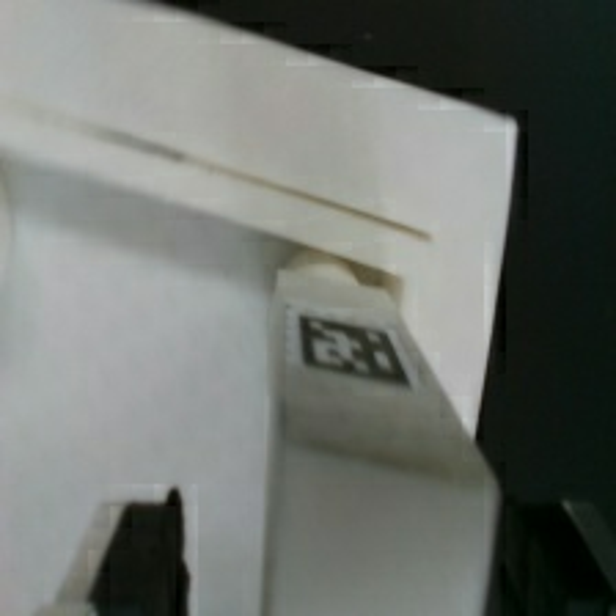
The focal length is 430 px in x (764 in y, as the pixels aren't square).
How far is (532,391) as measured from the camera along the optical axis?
0.527ft

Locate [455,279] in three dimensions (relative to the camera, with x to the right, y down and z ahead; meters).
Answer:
(0.040, -0.004, 0.123)

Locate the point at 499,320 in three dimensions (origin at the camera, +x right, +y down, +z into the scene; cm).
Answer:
(6.7, 0.4, 15.6)

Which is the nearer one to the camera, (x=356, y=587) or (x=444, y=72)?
(x=356, y=587)

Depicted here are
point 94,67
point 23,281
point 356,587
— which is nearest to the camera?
point 356,587

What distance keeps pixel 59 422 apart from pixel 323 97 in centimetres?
10.6

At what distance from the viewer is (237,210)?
0.116 m

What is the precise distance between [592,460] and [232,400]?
13.7cm

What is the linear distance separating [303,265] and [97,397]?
7.4 centimetres

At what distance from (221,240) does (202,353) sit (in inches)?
0.89

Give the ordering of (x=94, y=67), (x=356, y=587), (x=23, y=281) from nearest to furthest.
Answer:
(x=356, y=587) → (x=94, y=67) → (x=23, y=281)

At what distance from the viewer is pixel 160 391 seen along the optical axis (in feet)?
0.480

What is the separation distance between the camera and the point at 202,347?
0.477 feet

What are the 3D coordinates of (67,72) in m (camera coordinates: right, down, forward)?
(-0.061, -0.032, 0.108)

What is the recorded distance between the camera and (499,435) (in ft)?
0.531

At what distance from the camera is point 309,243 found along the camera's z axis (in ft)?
0.390

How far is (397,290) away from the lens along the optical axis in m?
0.123

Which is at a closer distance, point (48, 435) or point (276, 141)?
point (276, 141)

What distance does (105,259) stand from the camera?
0.139m

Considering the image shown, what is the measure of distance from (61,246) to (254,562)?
88mm

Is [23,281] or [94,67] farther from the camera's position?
[23,281]

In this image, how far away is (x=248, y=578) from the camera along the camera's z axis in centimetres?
15.8

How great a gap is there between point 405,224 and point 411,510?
6.2cm
